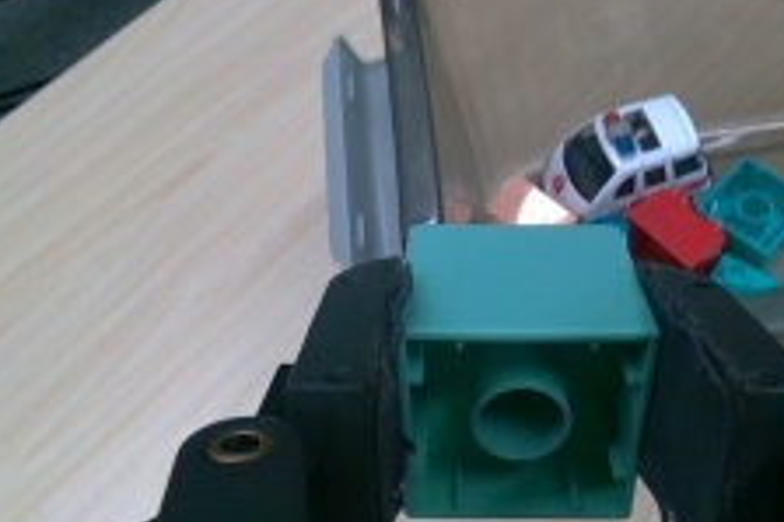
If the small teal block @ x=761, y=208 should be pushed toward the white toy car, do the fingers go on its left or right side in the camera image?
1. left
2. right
2
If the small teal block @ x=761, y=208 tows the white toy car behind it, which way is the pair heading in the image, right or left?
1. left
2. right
2
